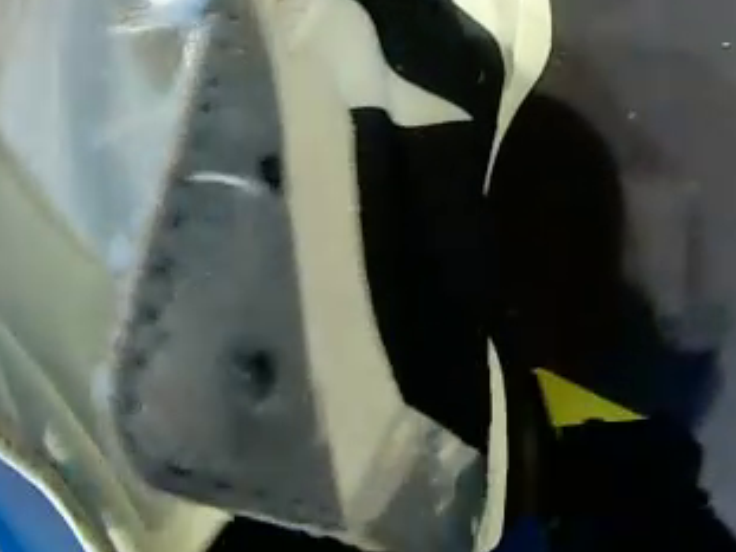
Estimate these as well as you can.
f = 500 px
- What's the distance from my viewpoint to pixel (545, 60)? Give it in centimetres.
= 11.7
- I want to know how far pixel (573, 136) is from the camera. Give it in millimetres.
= 120
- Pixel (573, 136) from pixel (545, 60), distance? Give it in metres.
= 0.022
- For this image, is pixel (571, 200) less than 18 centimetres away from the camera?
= yep
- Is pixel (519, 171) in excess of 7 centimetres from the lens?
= yep
